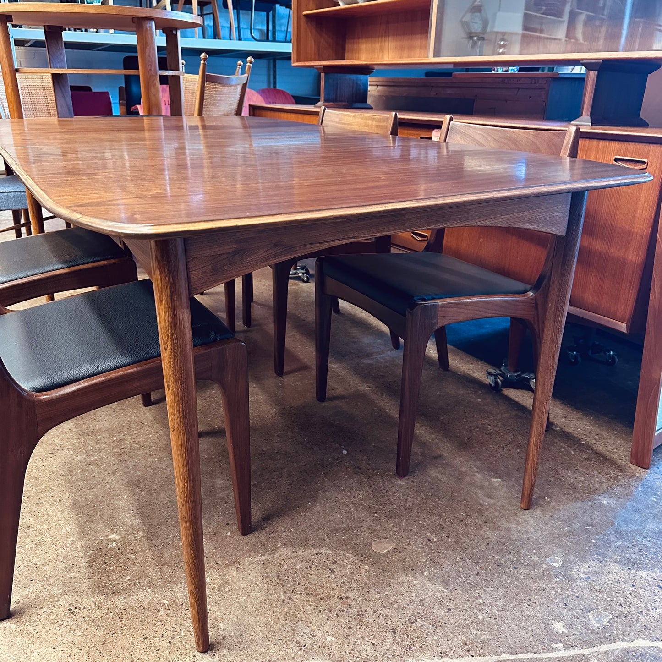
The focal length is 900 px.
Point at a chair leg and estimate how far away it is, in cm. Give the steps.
Pixel: (236, 425)
Edges: (231, 343), (244, 535)
Size in pixels = √((244 - 231)² + (535 - 343)²) = 192 px
Real size ≈ 37.1 cm
Depth = focal length · real size / size in pixels = 900 · 37.1 / 192 = 173.9 cm
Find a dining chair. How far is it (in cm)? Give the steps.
Pixel: (437, 291)
Edges: (397, 473), (535, 132)
Size in pixels = √((535 - 397)² + (473 - 132)²) = 368 px
Real size ≈ 84.2 cm
Depth = focal length · real size / size in pixels = 900 · 84.2 / 368 = 205.9 cm
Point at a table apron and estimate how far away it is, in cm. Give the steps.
Pixel: (325, 233)
Edges: (140, 263), (567, 203)
Size in pixels = √((567 - 140)² + (263 - 203)²) = 431 px
Real size ≈ 72.3 cm
Depth = focal length · real size / size in pixels = 900 · 72.3 / 431 = 151.0 cm
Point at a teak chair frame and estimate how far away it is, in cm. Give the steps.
Pixel: (471, 309)
Edges: (320, 401), (585, 205)
Size in pixels = √((585 - 320)² + (401 - 205)²) = 330 px
Real size ≈ 71.8 cm
Depth = focal length · real size / size in pixels = 900 · 71.8 / 330 = 195.8 cm
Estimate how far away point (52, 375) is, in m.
1.580
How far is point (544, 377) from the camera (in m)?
1.928
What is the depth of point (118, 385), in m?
1.605
